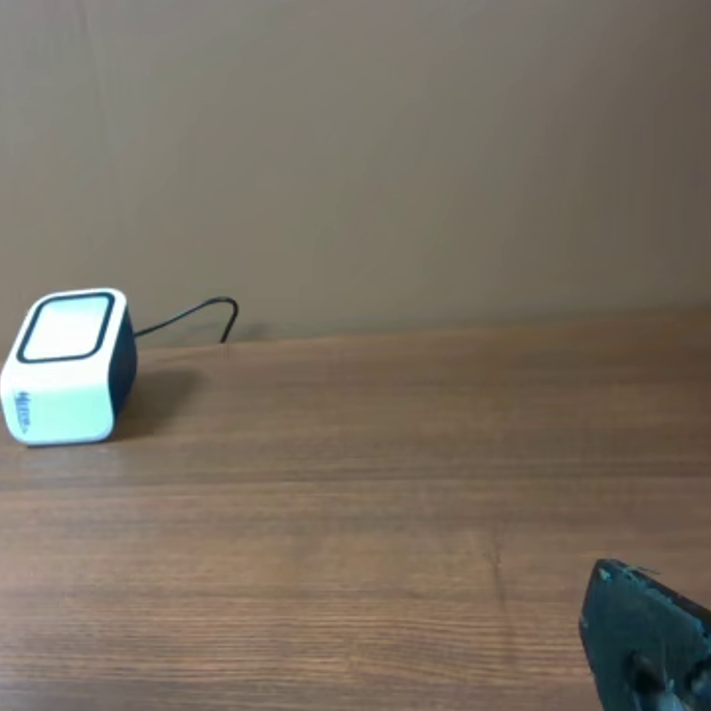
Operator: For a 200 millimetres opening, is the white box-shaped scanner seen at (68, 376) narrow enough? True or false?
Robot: true
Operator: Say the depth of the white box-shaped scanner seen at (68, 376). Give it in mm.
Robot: around 488 millimetres
